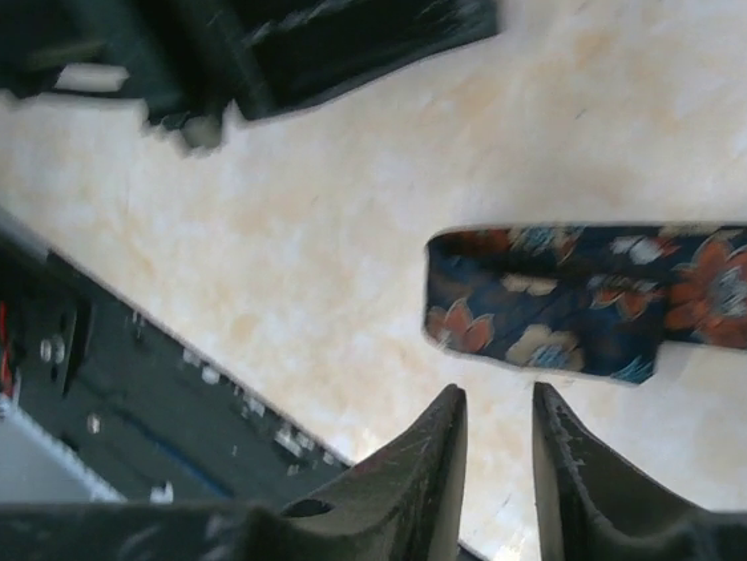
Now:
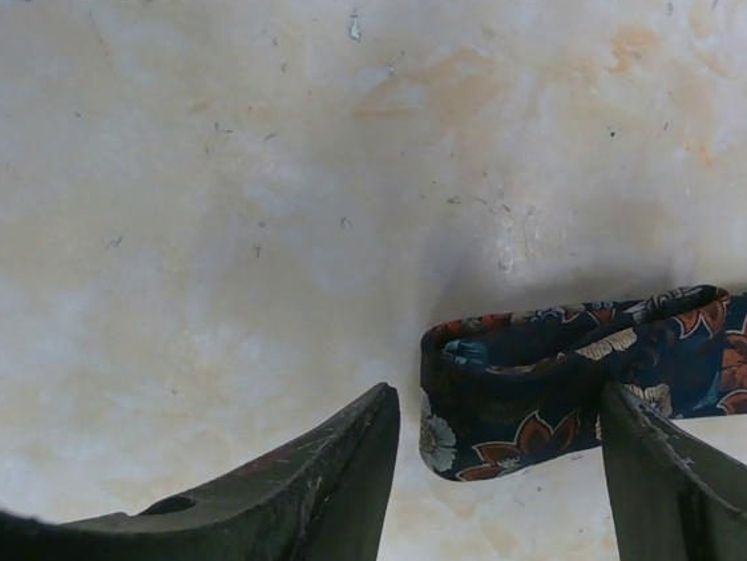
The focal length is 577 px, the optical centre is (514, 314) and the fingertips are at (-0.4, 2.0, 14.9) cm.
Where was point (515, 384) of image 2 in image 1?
[451, 273]
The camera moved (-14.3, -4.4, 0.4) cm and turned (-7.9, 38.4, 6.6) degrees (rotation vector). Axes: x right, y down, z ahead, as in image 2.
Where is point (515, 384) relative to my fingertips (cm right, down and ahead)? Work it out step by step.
In image 1: (451, 273)
Lens distortion: small
With the camera's turn undone = (451, 273) rotated by (7.9, -38.4, -6.6) degrees = (-78, 195)
Parallax in x = -78 − 515 = -593 px
Pixels from centre = -78 − 514 = -592 px
Depth = (focal length × move right − pixels from centre × move ahead) ÷ parallax = (577 × (-14.3) − (-592) × 0.4) ÷ (-593) = (-8251.1 − (-236.8)) ÷ (-593) = -8014.3 ÷ (-593) = 13.5 cm
Right of the camera = (x − centre x) × depth ÷ focal length = (515 − 514) × 13.5 ÷ 577 = 0.0 cm
Down from the camera = (y − centre y) × depth ÷ focal length = (384 − 314) × 13.5 ÷ 577 = 1.6 cm
From the fingertips = (right, down, depth) − fingertips = (0.0, 1.6, 13.5) − (-0.4, 2.0, 14.9) = (0.4, -0.4, -1.4) cm
Between the fingers? maybe
